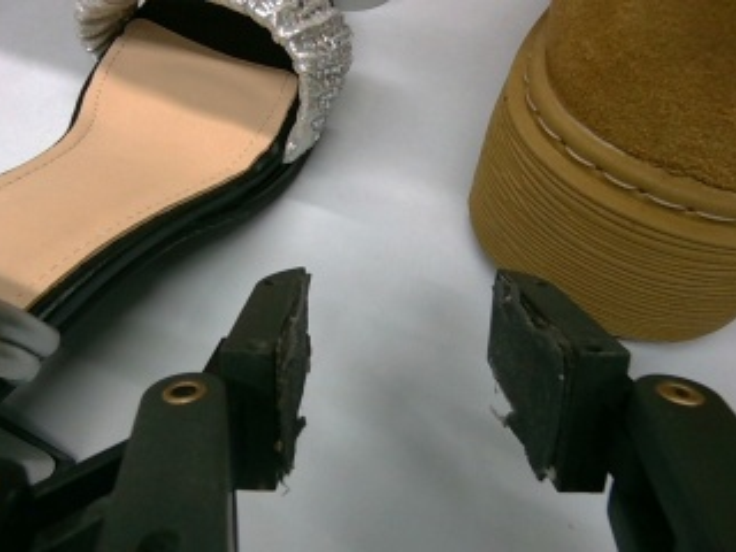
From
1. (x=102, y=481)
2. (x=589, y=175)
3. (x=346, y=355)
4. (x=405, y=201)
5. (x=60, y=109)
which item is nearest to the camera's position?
(x=102, y=481)

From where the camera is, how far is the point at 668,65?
0.090 metres

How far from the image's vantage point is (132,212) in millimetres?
120

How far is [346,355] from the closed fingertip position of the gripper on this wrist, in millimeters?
29

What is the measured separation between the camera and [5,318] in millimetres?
84

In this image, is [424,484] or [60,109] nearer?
[424,484]

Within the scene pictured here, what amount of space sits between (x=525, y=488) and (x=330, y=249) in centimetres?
8.3

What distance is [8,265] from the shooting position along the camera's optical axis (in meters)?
0.101

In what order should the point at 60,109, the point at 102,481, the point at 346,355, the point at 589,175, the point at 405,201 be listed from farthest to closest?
1. the point at 60,109
2. the point at 405,201
3. the point at 346,355
4. the point at 589,175
5. the point at 102,481

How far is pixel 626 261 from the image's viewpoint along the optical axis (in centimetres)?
11.2

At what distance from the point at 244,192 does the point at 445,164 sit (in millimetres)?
67

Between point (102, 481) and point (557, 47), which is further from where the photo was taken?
point (557, 47)

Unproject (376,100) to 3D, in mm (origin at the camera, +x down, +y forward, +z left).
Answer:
(-65, 183, -3)

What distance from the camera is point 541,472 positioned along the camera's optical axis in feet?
0.254

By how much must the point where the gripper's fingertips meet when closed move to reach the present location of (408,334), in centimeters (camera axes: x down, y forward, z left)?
(1.0, 2.5, -0.5)

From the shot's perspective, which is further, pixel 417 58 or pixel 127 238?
pixel 417 58

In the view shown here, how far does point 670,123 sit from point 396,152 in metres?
0.090

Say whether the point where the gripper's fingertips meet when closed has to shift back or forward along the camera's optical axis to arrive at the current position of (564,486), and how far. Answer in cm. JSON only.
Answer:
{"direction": "back", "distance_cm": 3.9}

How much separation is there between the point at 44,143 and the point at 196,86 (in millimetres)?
60

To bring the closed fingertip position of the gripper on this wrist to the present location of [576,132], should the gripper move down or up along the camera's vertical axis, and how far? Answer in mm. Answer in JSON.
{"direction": "up", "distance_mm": 37}

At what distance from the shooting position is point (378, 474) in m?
0.120

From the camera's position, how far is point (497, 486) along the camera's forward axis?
0.119 metres

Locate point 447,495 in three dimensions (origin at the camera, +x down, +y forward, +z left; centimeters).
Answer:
(5.2, 11.8, -1.9)

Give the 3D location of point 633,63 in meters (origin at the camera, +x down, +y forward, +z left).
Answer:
(-0.040, 0.094, -0.049)

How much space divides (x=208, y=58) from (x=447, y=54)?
0.091 metres

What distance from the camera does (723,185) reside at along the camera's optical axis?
9.8 centimetres
